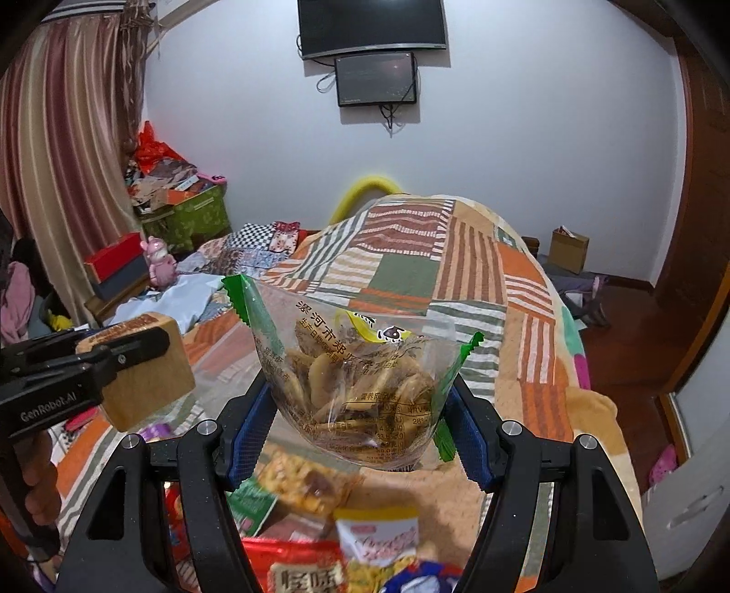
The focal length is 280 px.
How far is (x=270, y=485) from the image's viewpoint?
7.38 inches

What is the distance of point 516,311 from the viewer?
392 millimetres

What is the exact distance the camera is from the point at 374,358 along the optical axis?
0.303ft

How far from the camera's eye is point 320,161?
1435mm

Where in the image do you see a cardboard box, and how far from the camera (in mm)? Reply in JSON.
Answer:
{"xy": [568, 251], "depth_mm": 1085}

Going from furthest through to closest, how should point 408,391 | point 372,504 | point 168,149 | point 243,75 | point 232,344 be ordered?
point 168,149 → point 243,75 → point 232,344 → point 372,504 → point 408,391

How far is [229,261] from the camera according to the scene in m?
1.00

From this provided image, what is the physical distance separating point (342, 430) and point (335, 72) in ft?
5.30

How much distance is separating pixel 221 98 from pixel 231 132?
256 millimetres

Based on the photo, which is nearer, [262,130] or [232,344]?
[232,344]

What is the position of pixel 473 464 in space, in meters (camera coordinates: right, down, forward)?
(0.034, 0.047, 0.068)

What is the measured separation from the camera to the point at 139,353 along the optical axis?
123 millimetres

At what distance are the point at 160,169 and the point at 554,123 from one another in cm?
246.7

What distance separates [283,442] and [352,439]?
202 mm

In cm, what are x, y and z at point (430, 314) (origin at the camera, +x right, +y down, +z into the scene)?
(10.8, 1.7, 40.4)

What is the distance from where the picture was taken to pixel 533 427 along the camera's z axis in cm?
23.4

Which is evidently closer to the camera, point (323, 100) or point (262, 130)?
point (323, 100)

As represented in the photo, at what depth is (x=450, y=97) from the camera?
3.532 ft

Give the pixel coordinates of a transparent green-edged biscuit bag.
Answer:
[356,388]
